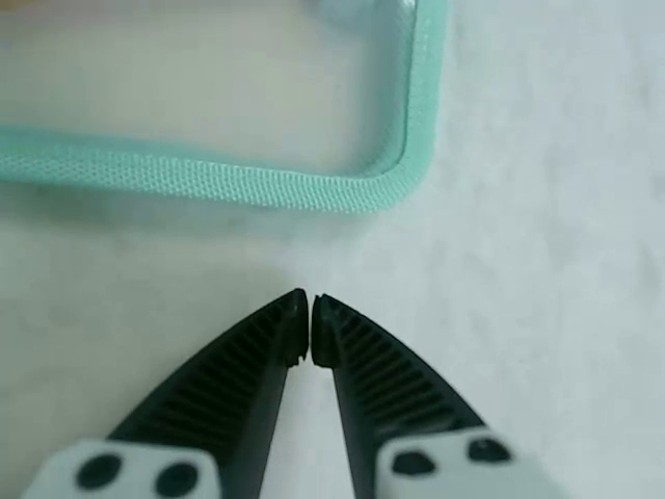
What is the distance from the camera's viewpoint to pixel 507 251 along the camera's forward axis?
0.175 meters

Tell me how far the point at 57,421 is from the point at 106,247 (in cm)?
5.5

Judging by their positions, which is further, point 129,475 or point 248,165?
point 248,165

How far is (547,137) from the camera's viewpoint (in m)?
0.182

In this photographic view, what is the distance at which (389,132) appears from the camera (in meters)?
0.163

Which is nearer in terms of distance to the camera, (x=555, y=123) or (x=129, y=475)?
(x=129, y=475)

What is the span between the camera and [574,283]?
0.182m

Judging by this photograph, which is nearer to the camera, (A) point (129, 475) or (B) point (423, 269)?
(A) point (129, 475)

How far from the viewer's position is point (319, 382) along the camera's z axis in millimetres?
156

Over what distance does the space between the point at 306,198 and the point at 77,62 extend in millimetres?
85

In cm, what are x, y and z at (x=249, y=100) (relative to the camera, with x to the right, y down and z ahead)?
(-3.1, -5.0, 15.8)

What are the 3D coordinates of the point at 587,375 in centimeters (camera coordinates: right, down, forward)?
(9.3, 4.8, 17.9)

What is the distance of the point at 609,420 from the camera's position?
180 mm

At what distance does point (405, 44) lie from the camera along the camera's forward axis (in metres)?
0.167

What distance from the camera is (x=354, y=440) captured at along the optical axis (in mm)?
93

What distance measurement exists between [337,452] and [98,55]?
5.95 inches

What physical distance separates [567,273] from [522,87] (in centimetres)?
7.4

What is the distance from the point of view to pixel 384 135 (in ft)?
0.535

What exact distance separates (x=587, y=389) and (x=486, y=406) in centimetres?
4.2

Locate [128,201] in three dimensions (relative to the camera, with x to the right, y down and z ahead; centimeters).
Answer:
(-7.0, -1.6, 15.3)

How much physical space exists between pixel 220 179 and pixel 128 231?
36mm
